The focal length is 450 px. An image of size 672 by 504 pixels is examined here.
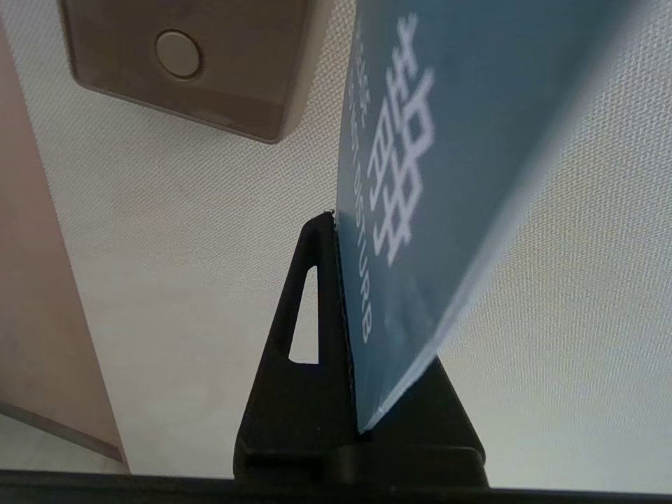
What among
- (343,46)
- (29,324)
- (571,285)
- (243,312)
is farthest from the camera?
(29,324)

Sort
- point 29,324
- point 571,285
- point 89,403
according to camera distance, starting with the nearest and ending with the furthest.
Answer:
point 571,285
point 29,324
point 89,403

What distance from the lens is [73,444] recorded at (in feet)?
2.684

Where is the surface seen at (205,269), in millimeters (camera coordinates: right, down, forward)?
(-83, 11, 279)

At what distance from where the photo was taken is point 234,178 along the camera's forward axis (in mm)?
222

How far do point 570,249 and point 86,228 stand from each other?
0.895 ft

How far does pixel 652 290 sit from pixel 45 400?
85.0cm

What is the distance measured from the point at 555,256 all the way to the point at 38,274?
0.444 metres

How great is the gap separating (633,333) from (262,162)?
0.656 feet

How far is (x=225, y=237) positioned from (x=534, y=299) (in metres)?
0.166

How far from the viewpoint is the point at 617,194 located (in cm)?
18.3

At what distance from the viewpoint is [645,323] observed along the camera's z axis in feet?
0.748

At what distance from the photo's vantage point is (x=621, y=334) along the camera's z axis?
0.237 metres

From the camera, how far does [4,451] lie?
0.777 metres

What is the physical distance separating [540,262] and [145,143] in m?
0.199

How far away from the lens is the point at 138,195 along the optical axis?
24.4 cm

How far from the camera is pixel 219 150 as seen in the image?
0.695ft

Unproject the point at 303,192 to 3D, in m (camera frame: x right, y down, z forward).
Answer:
(-0.017, -0.029, 0.220)

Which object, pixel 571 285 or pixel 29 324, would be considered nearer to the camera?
pixel 571 285

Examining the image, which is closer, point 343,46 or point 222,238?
point 343,46

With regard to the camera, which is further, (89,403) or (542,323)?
(89,403)

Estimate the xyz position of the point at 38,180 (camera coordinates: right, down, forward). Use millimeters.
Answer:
(-224, -54, 317)

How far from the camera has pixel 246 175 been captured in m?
0.219
